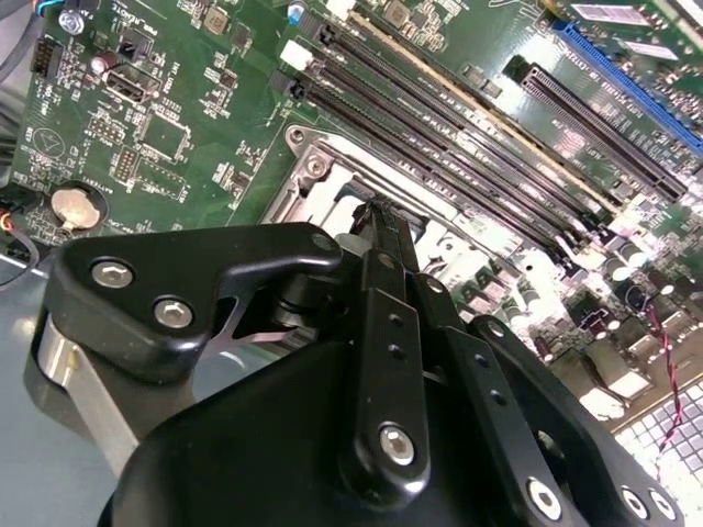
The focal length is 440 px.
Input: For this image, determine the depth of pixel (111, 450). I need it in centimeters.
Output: 6.8
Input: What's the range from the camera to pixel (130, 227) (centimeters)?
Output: 20.1
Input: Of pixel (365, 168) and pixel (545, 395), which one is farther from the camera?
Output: pixel (365, 168)
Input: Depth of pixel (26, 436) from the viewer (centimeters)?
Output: 27.6
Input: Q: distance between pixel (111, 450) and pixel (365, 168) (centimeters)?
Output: 13.9
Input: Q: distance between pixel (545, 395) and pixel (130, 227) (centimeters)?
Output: 18.5
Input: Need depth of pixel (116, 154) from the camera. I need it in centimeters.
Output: 18.2
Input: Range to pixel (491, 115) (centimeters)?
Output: 17.1
